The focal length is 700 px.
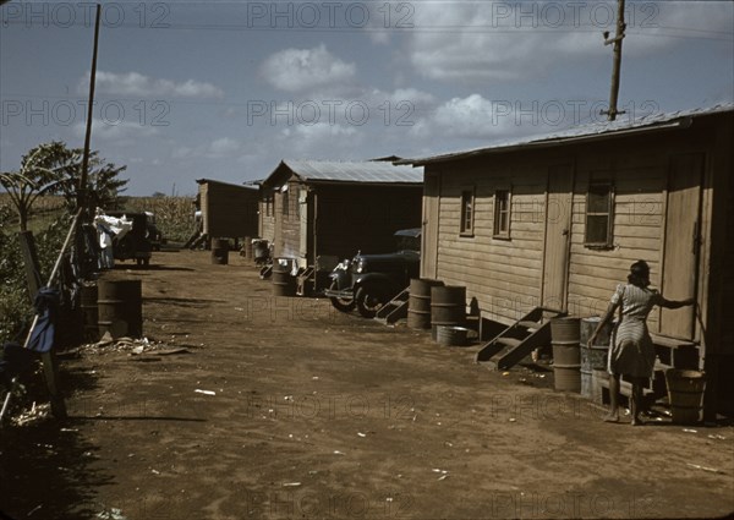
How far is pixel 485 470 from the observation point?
6863 millimetres

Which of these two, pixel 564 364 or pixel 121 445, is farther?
pixel 564 364

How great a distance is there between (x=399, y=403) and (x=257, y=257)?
22.7 m

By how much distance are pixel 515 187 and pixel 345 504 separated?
9437mm

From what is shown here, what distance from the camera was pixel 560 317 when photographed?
1138 centimetres

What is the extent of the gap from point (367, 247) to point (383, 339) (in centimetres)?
973

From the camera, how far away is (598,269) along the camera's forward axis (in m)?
11.5

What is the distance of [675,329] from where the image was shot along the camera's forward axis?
9.55m

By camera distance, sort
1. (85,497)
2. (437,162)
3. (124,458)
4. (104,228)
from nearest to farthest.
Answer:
(85,497)
(124,458)
(437,162)
(104,228)

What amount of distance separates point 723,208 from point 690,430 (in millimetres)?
2837

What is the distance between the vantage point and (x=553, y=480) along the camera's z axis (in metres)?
6.61

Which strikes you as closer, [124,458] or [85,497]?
[85,497]

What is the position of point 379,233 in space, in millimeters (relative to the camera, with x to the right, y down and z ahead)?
(447, -936, 24391)

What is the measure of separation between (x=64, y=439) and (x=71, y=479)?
1.24m

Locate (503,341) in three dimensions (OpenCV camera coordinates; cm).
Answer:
(238, 143, 1227)

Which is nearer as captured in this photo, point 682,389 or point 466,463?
point 466,463

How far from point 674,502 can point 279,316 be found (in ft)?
40.4

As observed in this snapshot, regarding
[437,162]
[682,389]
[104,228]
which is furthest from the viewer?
[104,228]

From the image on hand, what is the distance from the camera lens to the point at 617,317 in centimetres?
1079

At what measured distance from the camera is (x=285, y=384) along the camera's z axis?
1038cm

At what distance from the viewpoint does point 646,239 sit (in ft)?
33.7

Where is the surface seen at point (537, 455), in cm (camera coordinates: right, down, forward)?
(179, 206, 737)

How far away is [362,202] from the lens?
942 inches
